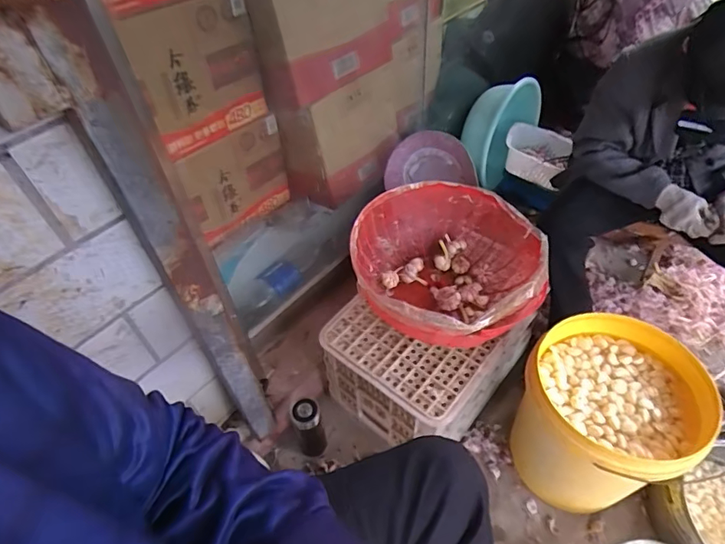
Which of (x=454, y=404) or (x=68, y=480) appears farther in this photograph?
(x=454, y=404)

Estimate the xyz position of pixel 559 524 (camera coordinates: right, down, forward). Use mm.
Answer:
(485, 623, 1146)

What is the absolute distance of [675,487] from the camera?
1.07 metres

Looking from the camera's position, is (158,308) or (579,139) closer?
(158,308)

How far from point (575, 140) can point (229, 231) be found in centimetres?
111.0

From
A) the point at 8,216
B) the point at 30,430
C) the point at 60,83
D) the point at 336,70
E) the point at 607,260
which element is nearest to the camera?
the point at 30,430

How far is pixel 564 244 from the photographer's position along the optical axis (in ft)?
4.52

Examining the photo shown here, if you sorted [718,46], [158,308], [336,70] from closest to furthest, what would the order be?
1. [158,308]
2. [718,46]
3. [336,70]

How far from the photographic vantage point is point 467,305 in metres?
1.20

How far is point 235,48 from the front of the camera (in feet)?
4.14

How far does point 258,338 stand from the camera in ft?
4.62

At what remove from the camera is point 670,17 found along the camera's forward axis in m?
1.82

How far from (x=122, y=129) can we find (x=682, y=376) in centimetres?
112.9

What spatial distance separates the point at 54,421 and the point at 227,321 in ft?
2.01

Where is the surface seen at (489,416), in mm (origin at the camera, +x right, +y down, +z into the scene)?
(374, 426, 1370)

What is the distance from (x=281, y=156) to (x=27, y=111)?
1122mm

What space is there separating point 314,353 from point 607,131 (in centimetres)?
108.0

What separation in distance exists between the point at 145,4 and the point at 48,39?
2.496ft

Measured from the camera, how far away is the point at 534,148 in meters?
2.01

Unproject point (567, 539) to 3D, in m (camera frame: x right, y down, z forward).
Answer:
(0.497, 0.649, 1.124)

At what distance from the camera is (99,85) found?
0.51 meters

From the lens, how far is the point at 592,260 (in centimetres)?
185.6
